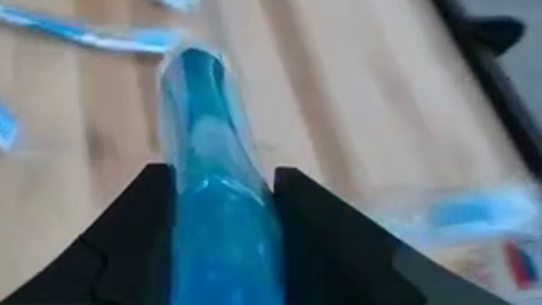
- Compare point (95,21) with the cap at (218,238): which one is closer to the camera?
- The cap at (218,238).
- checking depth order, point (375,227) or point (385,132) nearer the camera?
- Point (375,227).
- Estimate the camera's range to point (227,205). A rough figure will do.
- 4 inches.
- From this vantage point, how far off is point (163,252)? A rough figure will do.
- 3 inches.
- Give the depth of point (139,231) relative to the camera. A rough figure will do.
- 3 inches.
